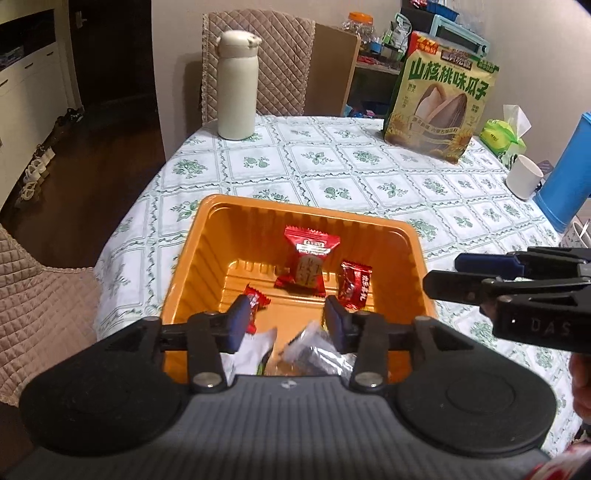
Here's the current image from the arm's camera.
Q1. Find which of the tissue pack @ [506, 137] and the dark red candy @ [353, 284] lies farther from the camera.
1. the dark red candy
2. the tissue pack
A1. 2

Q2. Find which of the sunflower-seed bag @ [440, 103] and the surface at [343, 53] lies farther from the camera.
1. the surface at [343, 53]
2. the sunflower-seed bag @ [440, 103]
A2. 1

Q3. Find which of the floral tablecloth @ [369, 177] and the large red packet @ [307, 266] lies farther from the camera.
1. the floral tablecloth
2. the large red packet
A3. 1

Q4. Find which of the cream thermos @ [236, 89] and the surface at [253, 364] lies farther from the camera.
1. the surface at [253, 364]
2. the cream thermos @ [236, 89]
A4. 2

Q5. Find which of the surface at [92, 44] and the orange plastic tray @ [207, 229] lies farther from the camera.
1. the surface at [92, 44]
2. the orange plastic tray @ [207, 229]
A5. 1

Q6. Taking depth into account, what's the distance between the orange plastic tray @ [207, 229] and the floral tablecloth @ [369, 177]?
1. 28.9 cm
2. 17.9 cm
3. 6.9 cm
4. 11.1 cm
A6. 1

